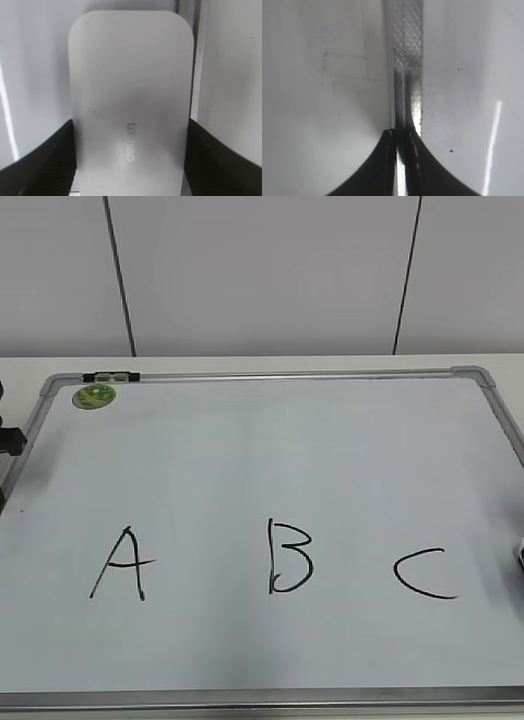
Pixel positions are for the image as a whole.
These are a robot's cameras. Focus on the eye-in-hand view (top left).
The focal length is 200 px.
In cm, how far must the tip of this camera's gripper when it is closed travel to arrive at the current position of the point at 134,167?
2.1

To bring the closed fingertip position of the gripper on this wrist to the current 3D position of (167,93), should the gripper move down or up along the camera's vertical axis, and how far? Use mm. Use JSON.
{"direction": "up", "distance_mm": 24}

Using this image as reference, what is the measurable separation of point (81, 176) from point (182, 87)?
0.235 feet

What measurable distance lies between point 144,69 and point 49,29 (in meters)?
0.068

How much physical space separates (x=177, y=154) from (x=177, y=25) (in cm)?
6.6

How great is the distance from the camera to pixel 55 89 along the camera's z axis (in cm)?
13.4

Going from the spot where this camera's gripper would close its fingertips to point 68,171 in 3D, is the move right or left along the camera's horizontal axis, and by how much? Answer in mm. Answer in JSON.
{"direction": "left", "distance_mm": 29}

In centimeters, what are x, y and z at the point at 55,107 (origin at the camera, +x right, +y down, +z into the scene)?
(-5.2, 1.2, 13.8)

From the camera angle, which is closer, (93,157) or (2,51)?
(93,157)

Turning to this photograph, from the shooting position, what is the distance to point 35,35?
0.124 m

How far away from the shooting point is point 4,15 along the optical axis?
12.1 centimetres

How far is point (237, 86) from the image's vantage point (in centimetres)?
14.0

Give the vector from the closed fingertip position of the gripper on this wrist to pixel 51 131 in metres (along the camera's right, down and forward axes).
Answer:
(-0.056, 0.004, 0.023)

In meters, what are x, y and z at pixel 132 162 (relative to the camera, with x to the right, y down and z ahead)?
(0.000, 0.039, 0.107)

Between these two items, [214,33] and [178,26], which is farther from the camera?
[214,33]

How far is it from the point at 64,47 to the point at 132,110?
0.062m

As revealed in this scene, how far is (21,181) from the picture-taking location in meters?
0.062

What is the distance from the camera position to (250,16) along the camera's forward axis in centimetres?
12.7

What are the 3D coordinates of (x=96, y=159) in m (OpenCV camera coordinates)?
(-0.019, 0.036, 0.106)

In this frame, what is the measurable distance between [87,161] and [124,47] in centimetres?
6.2

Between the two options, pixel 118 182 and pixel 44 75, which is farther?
pixel 44 75

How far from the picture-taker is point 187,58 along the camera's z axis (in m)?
0.097

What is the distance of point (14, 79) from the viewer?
133 millimetres

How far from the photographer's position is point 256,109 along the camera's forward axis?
14.5cm

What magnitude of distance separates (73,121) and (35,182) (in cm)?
4.2
